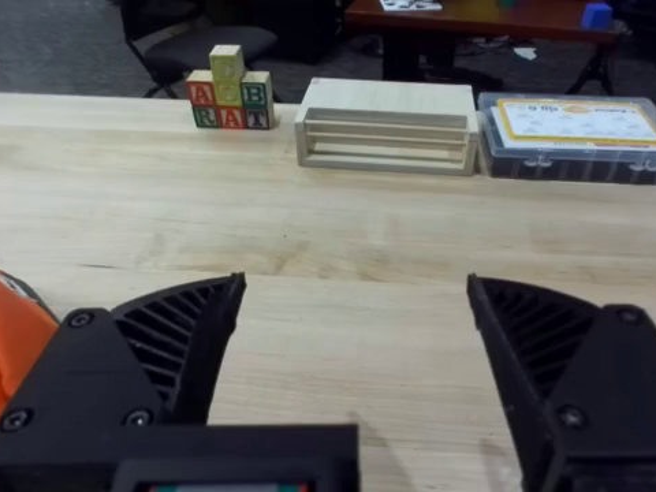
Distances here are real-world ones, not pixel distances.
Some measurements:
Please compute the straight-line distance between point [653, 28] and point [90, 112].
roughly 3257mm
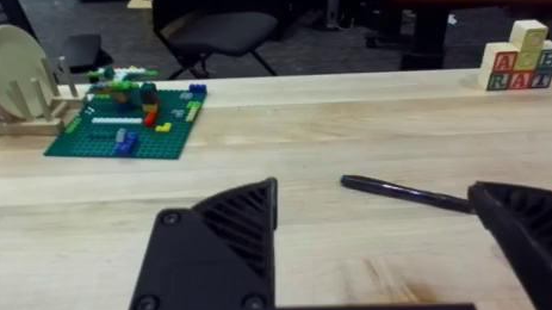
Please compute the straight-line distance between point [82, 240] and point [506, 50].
roughly 557mm
